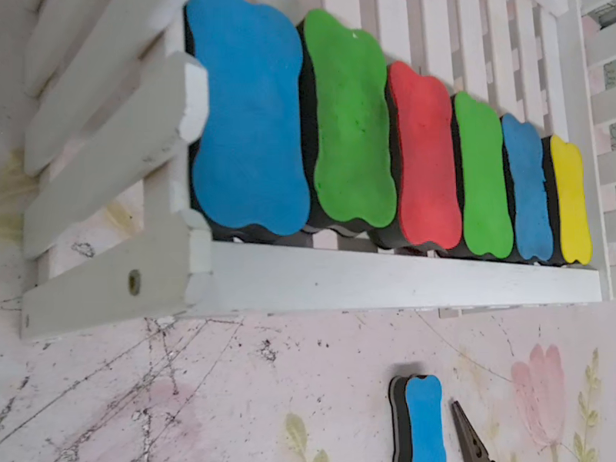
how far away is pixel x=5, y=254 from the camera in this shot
Somewhere near 26.5 centimetres.

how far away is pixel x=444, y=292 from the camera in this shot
Somewhere near 21.6 centimetres.

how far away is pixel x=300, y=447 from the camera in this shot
Somewhere near 32.3 centimetres.

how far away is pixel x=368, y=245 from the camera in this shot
Somewhere near 20.9 centimetres.

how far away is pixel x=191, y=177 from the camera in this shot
Somewhere near 15.5 centimetres.

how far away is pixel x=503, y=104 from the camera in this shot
Somewhere near 29.0 centimetres.

